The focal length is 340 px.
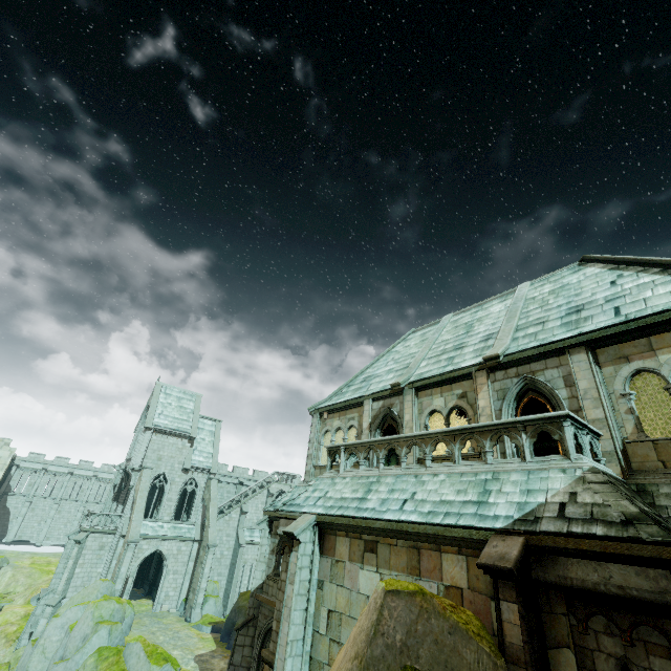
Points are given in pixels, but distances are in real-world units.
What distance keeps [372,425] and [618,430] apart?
9199mm

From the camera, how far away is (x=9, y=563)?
43.6m

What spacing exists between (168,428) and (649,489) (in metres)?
38.9

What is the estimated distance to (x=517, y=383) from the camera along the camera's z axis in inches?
448

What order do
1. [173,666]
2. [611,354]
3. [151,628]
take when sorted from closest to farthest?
1. [611,354]
2. [173,666]
3. [151,628]

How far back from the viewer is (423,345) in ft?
61.8

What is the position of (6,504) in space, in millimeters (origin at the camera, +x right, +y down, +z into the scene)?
(-50852, 26196, 51906)

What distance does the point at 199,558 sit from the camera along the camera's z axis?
32.0 m

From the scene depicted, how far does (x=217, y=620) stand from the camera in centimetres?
2870

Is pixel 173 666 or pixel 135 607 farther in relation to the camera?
pixel 135 607

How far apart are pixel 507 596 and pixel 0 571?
190 ft

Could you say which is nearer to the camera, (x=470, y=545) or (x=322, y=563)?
(x=470, y=545)

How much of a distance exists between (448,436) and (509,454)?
7.66 ft

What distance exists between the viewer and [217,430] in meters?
41.8

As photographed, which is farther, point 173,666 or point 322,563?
point 173,666

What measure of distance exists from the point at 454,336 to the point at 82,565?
3691 centimetres

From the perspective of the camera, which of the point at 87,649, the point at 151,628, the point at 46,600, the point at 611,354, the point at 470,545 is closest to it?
the point at 470,545

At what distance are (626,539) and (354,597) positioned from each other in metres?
7.00

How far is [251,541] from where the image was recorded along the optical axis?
38.2 metres

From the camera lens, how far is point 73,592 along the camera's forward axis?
28.6 m

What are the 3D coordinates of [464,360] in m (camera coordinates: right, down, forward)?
(5.29, 1.01, 13.70)

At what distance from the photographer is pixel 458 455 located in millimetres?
9672

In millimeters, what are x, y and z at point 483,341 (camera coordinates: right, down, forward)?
(6294, 245, 14234)
